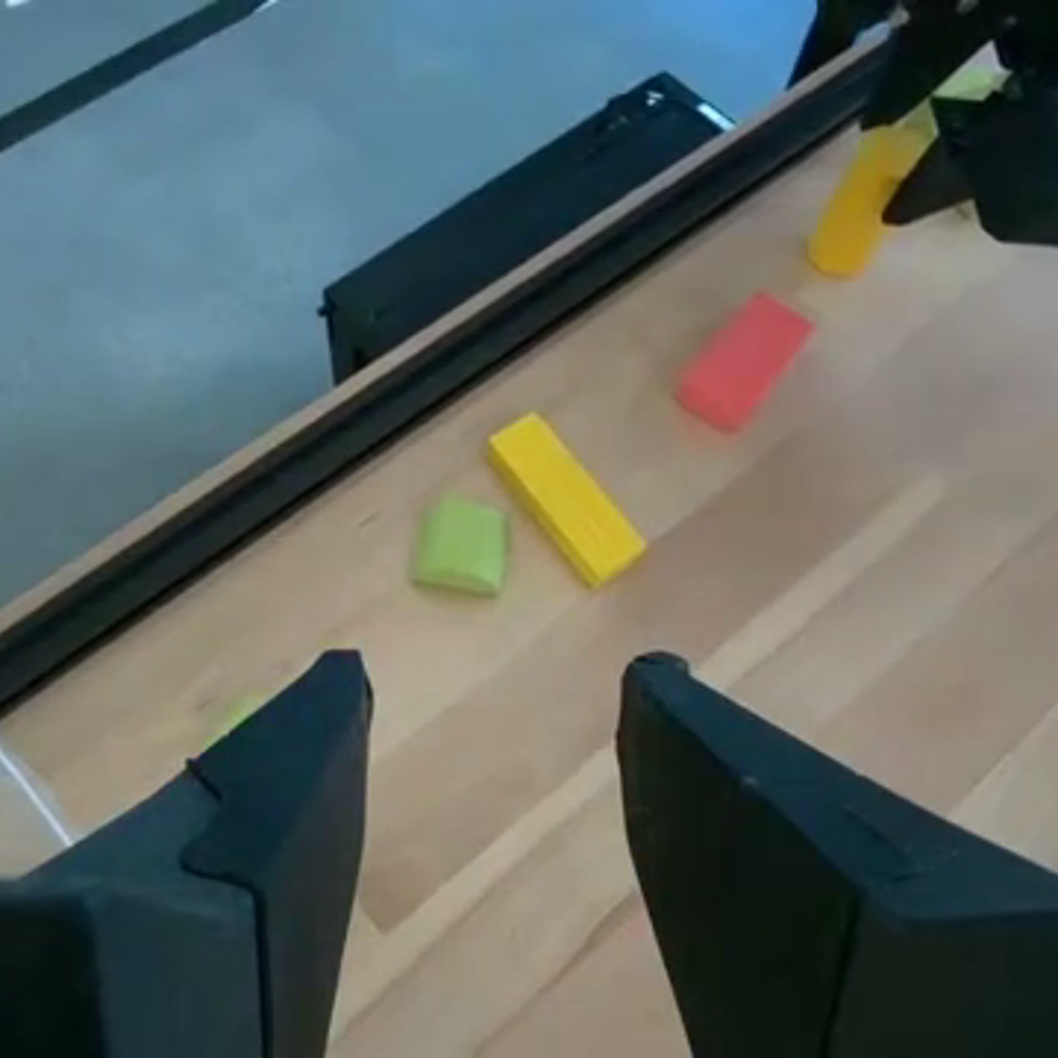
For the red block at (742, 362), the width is 3.2 cm.
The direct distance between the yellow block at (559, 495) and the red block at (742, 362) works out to 10.2 cm.
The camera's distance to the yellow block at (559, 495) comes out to 37.5 cm.
